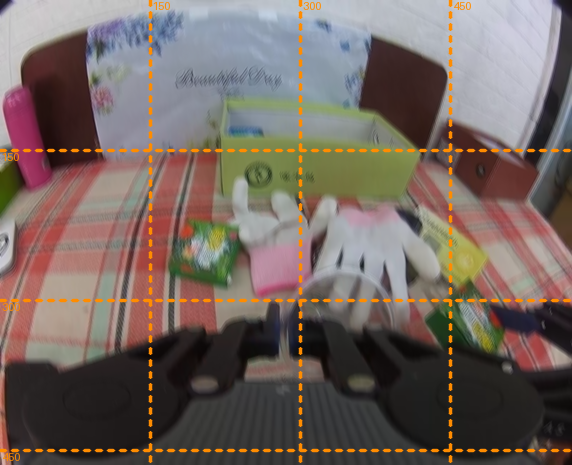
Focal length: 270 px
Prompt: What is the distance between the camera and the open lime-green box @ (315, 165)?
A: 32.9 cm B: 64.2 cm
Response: A: 32.9 cm

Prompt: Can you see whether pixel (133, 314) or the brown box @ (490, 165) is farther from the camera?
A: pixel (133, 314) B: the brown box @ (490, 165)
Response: B: the brown box @ (490, 165)

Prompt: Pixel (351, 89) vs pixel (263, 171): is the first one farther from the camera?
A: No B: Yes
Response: B: Yes

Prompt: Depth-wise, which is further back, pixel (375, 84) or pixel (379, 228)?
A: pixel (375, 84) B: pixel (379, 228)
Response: A: pixel (375, 84)

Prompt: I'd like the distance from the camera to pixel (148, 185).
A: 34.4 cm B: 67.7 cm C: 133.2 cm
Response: A: 34.4 cm

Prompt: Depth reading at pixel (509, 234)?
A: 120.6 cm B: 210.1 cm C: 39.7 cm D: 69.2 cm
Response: C: 39.7 cm

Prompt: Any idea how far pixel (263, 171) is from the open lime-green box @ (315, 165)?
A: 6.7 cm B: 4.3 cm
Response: A: 6.7 cm

